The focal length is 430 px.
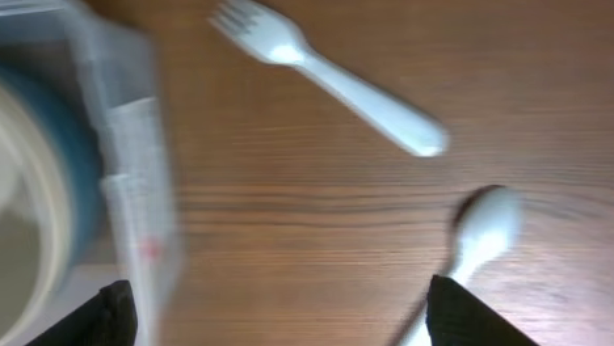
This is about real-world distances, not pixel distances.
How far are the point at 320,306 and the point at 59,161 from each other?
195mm

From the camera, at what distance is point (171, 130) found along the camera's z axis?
27.4 cm

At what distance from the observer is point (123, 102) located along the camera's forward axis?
0.195 m

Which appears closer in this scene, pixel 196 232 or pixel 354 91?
pixel 354 91

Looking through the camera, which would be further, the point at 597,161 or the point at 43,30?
the point at 597,161

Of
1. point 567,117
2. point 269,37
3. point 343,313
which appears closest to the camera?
point 269,37

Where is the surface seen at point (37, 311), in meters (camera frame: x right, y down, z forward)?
(-0.137, 0.071, 0.208)

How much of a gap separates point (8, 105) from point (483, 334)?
212 mm

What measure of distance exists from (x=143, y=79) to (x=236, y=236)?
0.401 ft

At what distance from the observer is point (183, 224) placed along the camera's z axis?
29.1cm

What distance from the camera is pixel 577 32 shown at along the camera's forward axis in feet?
0.839

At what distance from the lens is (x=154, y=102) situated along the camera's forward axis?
0.880 feet

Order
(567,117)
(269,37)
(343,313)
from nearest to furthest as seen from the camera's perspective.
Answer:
1. (269,37)
2. (567,117)
3. (343,313)

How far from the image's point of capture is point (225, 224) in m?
0.291

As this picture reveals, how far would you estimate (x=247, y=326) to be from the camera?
1.023ft

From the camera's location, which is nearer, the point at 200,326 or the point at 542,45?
the point at 542,45

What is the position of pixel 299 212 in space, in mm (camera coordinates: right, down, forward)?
(-6, 26, 288)

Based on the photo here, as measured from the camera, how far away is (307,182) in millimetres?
282

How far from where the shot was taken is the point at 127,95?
7.98 inches

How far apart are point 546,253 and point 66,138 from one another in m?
0.303

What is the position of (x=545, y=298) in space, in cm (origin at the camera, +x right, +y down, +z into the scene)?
(15.7, 8.3, 30.1)

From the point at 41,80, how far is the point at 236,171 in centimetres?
14.3

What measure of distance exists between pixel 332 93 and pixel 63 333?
0.220 metres
